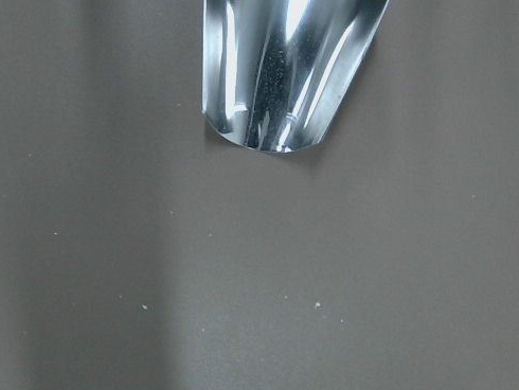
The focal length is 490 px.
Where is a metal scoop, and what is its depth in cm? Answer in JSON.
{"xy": [296, 30], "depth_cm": 26.1}
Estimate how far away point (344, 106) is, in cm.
28.5
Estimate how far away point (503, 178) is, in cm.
28.6
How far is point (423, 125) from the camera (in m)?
0.285
